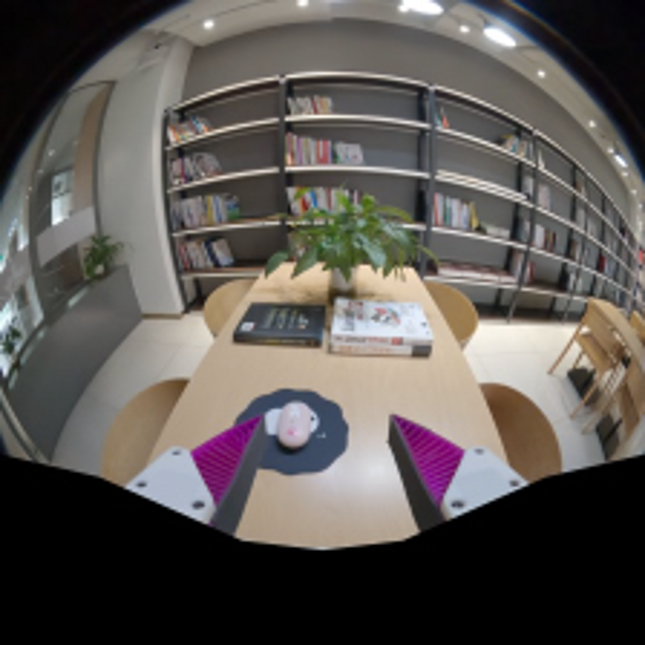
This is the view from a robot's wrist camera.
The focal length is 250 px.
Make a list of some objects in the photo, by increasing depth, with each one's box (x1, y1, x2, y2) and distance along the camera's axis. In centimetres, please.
- wooden table: [150, 265, 507, 547], 32.2 cm
- pink computer mouse: [276, 400, 311, 449], 42.2 cm
- dark mouse pad: [236, 389, 348, 475], 42.4 cm
- white book: [328, 343, 432, 357], 62.2 cm
- white book: [331, 297, 435, 346], 66.5 cm
- black book: [233, 302, 325, 346], 70.0 cm
- green potted plant: [265, 193, 438, 297], 70.8 cm
- wooden chair: [426, 282, 478, 348], 95.5 cm
- wooden chair: [204, 279, 256, 337], 101.2 cm
- white book: [210, 239, 233, 268], 210.0 cm

